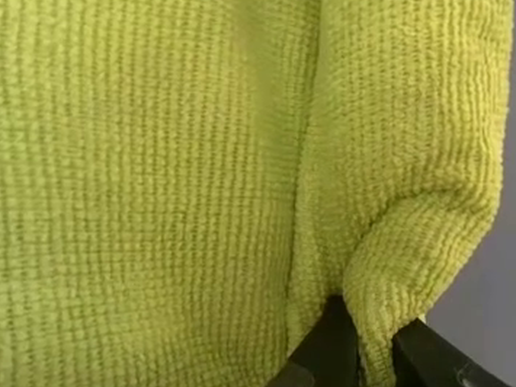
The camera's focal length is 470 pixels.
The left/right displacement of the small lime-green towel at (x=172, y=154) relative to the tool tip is 0.041 m left.
